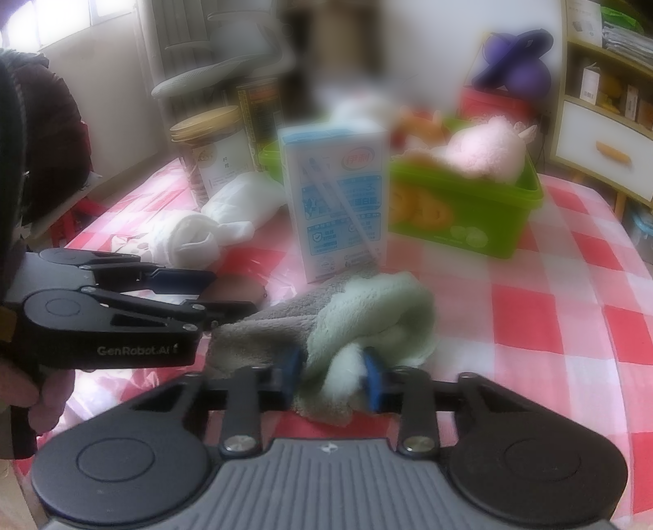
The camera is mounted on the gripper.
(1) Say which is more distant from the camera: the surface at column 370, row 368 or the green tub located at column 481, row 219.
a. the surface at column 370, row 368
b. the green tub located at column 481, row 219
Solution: b
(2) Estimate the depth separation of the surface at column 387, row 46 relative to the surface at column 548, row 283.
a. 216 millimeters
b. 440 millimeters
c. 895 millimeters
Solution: c
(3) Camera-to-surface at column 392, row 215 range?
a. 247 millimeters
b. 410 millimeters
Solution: a
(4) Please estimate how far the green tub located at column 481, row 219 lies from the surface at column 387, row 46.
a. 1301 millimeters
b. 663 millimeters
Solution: a
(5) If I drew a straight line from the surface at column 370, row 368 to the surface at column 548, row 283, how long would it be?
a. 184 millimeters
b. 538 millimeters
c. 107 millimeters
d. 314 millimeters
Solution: a
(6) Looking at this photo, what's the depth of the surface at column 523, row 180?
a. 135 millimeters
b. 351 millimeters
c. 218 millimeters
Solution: c
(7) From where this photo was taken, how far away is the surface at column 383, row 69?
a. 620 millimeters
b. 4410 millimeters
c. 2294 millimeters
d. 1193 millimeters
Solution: d
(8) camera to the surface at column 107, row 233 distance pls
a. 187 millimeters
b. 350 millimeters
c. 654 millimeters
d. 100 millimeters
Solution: b
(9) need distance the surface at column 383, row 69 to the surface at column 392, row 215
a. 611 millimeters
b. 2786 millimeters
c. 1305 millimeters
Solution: c
